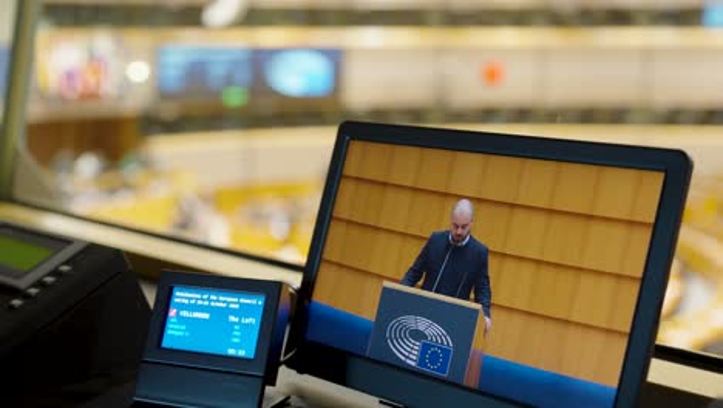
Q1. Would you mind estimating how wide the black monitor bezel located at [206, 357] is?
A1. approximately 15 cm

